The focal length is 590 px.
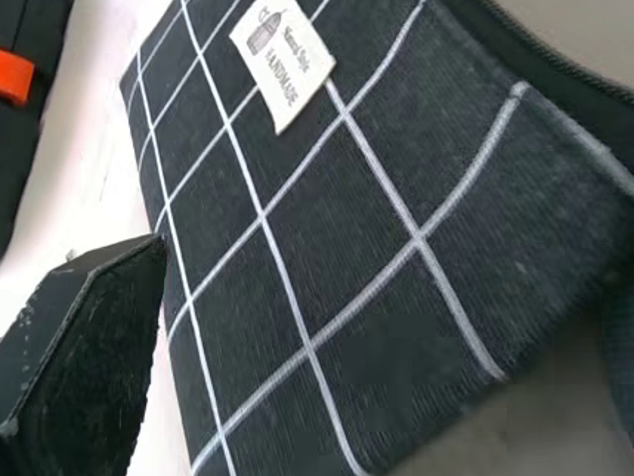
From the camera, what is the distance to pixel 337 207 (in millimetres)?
115

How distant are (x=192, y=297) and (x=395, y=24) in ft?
0.27

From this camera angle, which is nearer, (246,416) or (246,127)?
(246,416)

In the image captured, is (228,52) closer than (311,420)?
No

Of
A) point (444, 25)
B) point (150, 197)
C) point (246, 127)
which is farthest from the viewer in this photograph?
point (150, 197)

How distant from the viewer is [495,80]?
0.306 ft

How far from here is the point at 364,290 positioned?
105 millimetres

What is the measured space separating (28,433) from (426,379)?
57 mm

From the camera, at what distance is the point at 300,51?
141 mm

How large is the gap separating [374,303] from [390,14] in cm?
5.9

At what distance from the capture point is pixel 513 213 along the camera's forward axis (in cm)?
8.3

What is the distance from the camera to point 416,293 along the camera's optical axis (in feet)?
0.31

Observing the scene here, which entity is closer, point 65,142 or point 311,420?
point 311,420

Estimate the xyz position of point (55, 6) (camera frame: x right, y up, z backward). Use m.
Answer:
(-0.179, 0.159, -0.400)

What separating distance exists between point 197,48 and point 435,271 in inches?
5.21

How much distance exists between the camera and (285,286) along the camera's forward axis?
0.408 feet

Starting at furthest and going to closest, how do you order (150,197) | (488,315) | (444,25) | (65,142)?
(65,142)
(150,197)
(444,25)
(488,315)

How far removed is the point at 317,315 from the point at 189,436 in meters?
0.05

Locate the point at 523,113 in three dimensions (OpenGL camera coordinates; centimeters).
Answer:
(3.1, 1.9, -8.7)

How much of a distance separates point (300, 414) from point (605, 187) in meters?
0.07

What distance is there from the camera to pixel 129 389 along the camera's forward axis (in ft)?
0.27

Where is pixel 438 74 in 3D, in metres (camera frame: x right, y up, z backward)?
(0.022, 0.029, -0.104)

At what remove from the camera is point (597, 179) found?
76 mm
